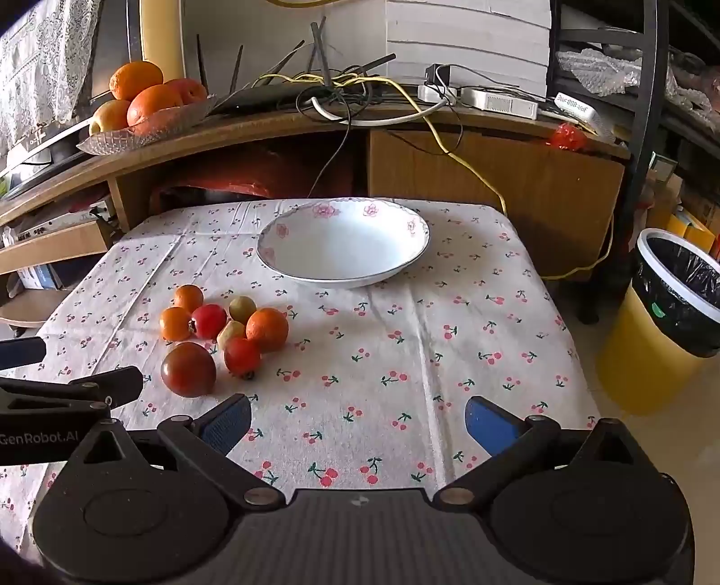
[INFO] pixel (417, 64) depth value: 56.6 cm.
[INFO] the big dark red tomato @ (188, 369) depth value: 21.0 cm.
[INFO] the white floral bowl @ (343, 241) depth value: 37.7 cm.
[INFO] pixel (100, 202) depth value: 40.1 cm.
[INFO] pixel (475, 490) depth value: 5.6 cm.
